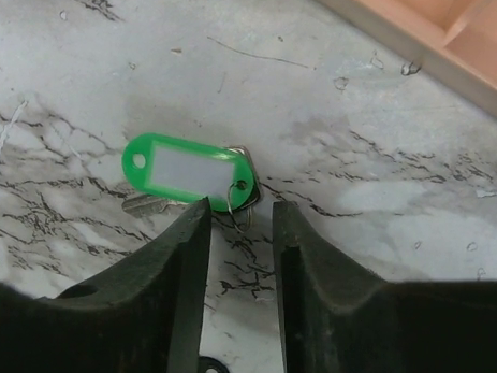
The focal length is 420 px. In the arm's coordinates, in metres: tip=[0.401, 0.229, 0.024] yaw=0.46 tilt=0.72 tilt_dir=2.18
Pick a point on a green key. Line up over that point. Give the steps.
Green key: pixel (189, 173)
Going straight down, the gripper lands at: (242, 204)
Offset right in the image ≈ -0.019 m
Offset up in the image ≈ 0.011 m
Image right, in the arm's axes = (cos(yaw), sin(yaw)) = (cos(0.46), sin(0.46)) = (0.896, 0.444)
Image up, in the arm's axes = (-sin(yaw), cos(yaw)) = (-0.444, 0.896)
Move = offset right × image right + offset up × image up = -0.019 × (0.896, 0.444) + 0.011 × (-0.444, 0.896) = (-0.022, 0.001) m
Goal = tip + move = (0.401, 0.229) + (-0.022, 0.001) = (0.379, 0.230) m
Distance to move = √((-0.022)² + 0.001²) = 0.022 m
Lined up already (within 0.02 m)? 0.022 ≥ 0.02, so no
